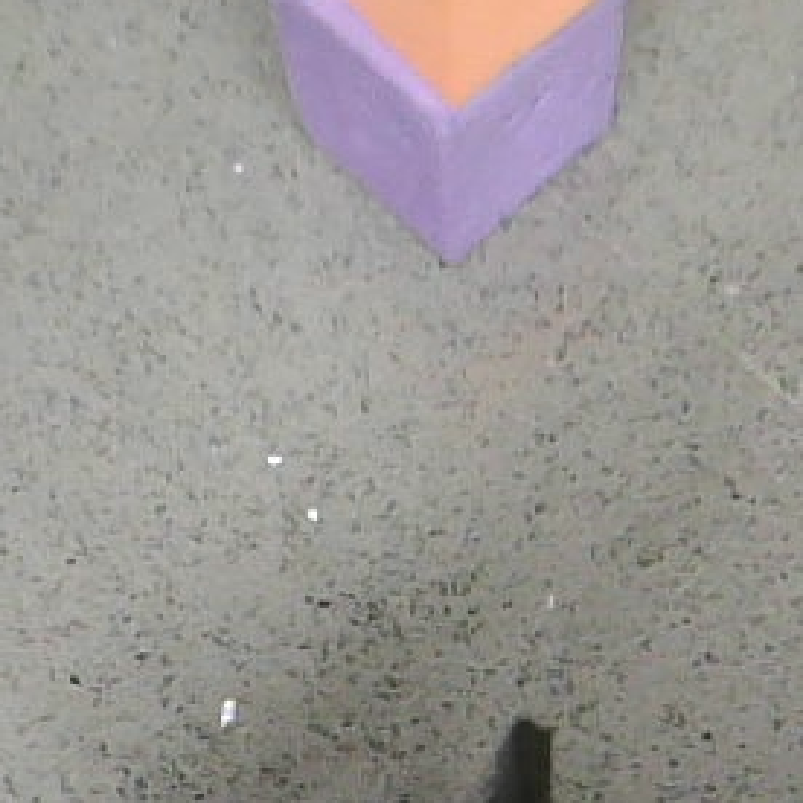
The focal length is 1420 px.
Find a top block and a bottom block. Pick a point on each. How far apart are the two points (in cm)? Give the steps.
Top block: pixel (461, 33), depth: about 29.0 cm
Bottom block: pixel (452, 170), depth: about 33.2 cm
Gap in the image plane: about 1.4 cm
Depth gap = 33.2 - 29.0 = 4.2 cm
Total distance = sqrt(gap in the image plane^2 + depth gap^2) = sqrt(1.4^2 + 4.2^2) = 4.4 cm
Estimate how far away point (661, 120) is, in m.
0.382
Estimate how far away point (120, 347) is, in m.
0.365
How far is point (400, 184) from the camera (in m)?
0.354
